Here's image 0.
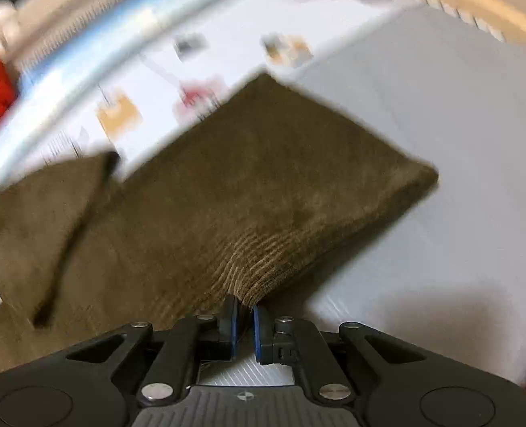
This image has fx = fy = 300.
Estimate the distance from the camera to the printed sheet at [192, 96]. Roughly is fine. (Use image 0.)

13 inches

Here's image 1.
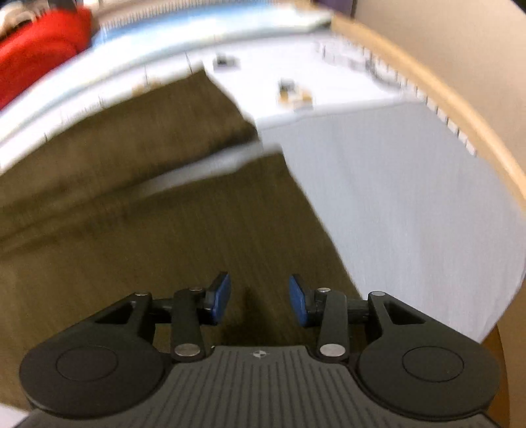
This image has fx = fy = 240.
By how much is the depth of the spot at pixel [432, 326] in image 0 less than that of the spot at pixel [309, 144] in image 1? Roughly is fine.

6 inches

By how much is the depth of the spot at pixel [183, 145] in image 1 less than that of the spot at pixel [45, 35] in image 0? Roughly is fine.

21 inches

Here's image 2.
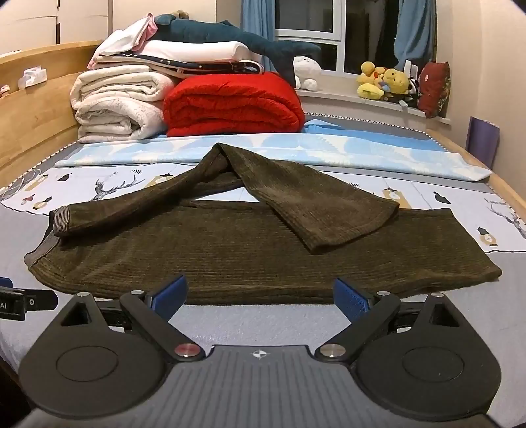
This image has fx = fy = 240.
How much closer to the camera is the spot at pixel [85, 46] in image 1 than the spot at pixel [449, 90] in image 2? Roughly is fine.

19 inches

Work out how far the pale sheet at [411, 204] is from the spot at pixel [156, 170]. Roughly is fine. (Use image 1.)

12 inches

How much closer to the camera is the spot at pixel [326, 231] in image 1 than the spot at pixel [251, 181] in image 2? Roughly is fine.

13 inches

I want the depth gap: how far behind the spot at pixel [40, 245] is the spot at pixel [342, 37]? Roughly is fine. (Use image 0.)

4 inches

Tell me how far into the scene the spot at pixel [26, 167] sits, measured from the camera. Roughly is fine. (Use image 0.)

16 inches

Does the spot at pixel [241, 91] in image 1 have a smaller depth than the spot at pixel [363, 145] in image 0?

no

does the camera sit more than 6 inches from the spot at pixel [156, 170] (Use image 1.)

yes

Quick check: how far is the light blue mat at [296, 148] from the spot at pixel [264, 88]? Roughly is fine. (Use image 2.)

10 inches

